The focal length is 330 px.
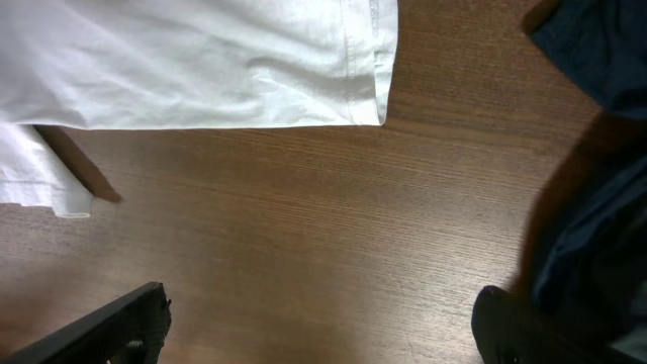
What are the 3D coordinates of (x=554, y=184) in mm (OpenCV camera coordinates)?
(174, 3, 242)

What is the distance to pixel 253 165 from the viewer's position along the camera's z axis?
0.866 ft

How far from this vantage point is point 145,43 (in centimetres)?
25.0

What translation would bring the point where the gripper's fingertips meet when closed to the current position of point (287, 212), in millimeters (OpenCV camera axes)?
(-27, -8, 177)

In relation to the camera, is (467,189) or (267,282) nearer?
(467,189)

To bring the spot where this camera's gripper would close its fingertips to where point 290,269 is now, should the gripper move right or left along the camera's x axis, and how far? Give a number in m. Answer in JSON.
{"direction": "left", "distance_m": 0.026}

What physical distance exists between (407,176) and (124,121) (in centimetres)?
23.3

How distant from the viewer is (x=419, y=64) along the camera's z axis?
0.763 feet

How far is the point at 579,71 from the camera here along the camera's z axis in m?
0.217

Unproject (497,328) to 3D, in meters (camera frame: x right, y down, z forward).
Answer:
(0.045, 0.037, 0.083)

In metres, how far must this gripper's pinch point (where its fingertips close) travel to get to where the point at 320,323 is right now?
0.220

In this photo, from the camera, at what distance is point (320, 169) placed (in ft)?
0.850

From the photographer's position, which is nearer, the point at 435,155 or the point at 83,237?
the point at 435,155

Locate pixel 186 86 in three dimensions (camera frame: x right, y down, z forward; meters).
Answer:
(-0.105, -0.074, 0.255)

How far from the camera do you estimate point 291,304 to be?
0.961 ft

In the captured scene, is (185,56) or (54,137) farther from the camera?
(54,137)

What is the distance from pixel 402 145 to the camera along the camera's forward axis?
0.248 m

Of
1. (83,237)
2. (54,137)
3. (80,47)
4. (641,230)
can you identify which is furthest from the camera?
(83,237)

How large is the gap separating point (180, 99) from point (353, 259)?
19.0 cm

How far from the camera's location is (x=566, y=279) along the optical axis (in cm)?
24.3

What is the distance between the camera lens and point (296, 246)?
10.94 inches

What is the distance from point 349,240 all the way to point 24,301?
1.092 ft

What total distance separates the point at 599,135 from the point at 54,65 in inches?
16.49

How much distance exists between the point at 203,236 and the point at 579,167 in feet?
0.987

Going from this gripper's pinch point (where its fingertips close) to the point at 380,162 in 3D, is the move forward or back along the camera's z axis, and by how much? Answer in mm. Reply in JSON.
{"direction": "forward", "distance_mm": 158}

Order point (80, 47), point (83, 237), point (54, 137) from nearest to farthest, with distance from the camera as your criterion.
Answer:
1. point (80, 47)
2. point (54, 137)
3. point (83, 237)

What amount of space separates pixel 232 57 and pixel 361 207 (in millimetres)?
152
